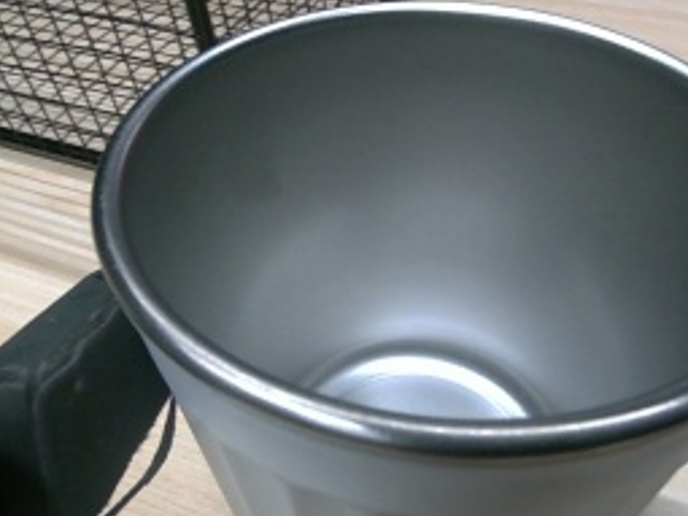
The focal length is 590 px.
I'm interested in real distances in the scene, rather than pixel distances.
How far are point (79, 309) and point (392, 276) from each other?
0.228 ft

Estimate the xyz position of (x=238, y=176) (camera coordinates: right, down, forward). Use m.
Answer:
(-0.017, -0.013, 0.098)

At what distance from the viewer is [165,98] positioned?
82mm

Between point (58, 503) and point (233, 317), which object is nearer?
point (58, 503)

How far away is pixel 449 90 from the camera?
0.103 metres

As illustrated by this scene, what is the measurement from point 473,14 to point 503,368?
7.4 centimetres

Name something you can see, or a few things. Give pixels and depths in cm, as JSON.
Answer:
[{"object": "white mug", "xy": [451, 325], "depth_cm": 13.2}]

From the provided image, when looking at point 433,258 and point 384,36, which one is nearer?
point 384,36

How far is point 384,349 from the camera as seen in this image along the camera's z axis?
0.137 m

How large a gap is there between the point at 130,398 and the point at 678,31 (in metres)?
0.332

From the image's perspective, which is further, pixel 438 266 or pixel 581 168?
pixel 438 266

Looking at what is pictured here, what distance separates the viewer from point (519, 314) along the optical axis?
0.121m

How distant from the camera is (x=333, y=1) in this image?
0.347 m

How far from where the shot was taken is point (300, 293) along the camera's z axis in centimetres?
12.0

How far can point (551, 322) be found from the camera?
11.4 centimetres

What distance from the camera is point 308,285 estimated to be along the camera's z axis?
121 mm

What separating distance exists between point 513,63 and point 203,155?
53 mm

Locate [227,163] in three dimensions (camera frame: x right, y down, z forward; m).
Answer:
(-0.019, -0.015, 0.095)
